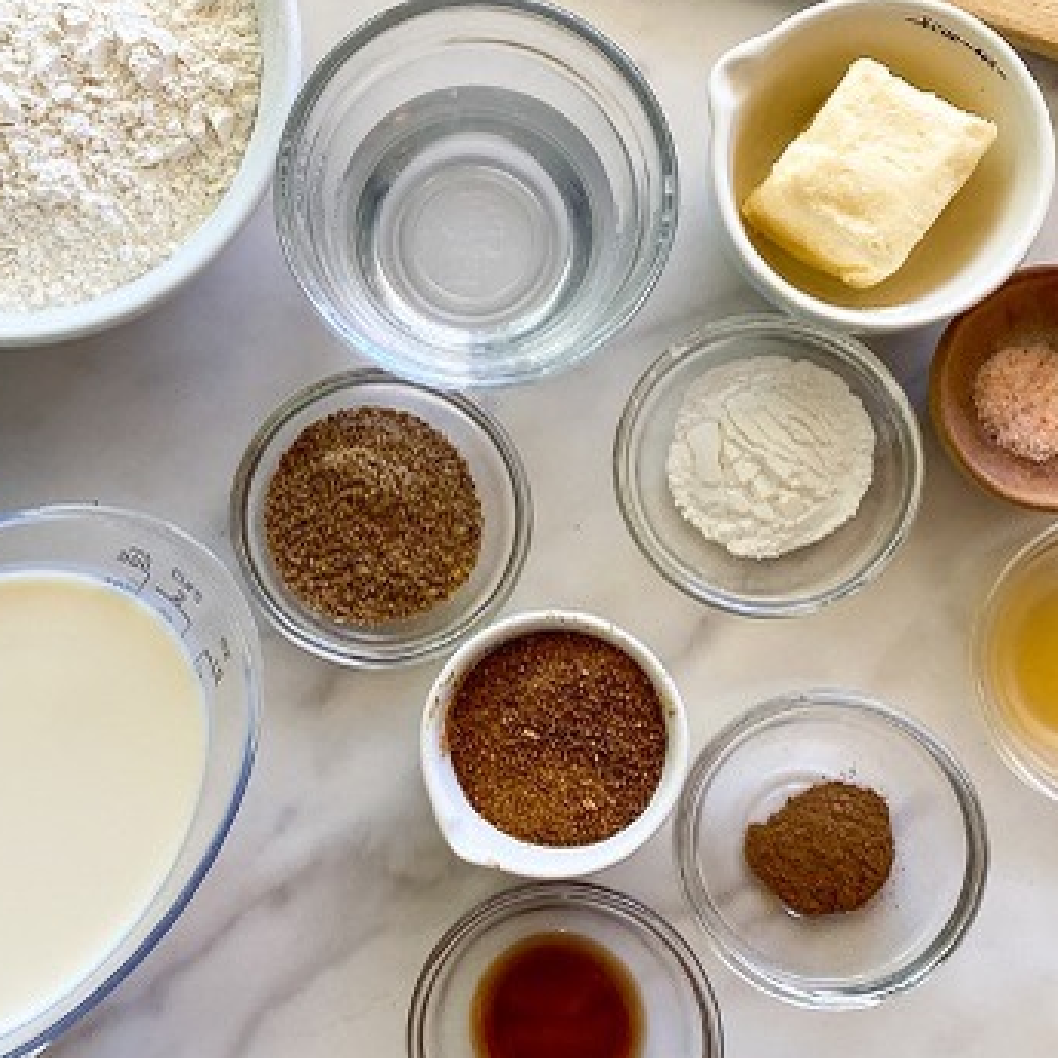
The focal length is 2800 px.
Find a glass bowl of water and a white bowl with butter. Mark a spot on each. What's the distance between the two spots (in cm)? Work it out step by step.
Glass bowl of water: pixel (476, 188), depth ≈ 75.3 cm
White bowl with butter: pixel (921, 62), depth ≈ 71.8 cm
Offset across the image ≈ 11.7 cm
Depth offset = 75.3 − 71.8 = 3.5 cm
Distance = √(offset across the image² + depth offset²) = √(11.7² + 3.5²) = 12.2 cm
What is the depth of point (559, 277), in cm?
74.5
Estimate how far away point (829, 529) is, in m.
0.730
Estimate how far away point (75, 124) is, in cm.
69.3
